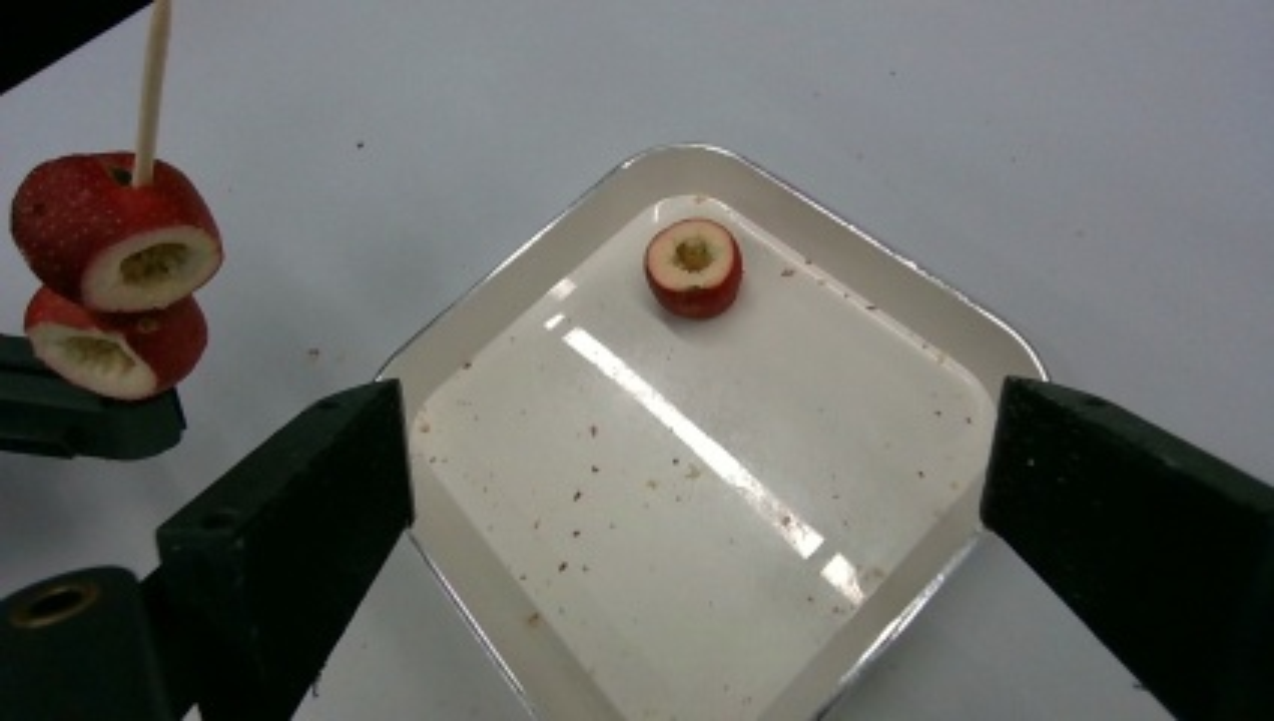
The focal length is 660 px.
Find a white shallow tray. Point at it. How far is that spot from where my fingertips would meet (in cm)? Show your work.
Where the fingertips would meet: at (687, 398), depth ≈ 11.2 cm
White shallow tray: at (695, 527), depth ≈ 17.5 cm
Forward = object depth − fingertip depth = 17.5 − 11.2 = 6.3 cm
Right of the fingertips ≈ 0.7 cm
Down from the fingertips ≈ 3.8 cm
Distance = √(forward² + right² + down²) = √(6.3² + 0.7² + 3.8²) = 7.4 cm
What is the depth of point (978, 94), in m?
0.227
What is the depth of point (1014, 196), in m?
0.206
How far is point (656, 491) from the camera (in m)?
0.182
